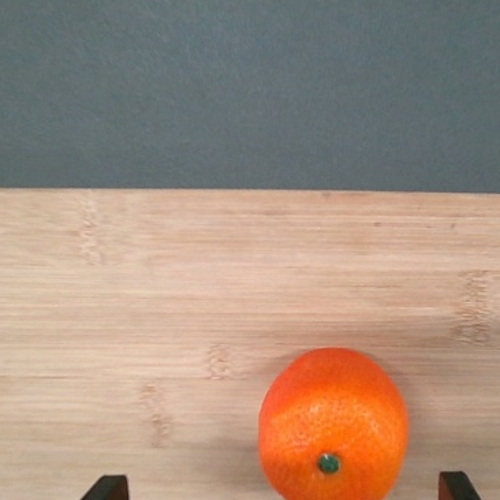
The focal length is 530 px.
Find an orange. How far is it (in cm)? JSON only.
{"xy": [332, 421], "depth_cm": 20.5}
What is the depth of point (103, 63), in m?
0.245
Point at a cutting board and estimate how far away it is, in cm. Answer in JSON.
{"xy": [107, 329], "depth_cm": 25.9}
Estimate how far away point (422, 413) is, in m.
0.268
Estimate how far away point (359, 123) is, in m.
0.251
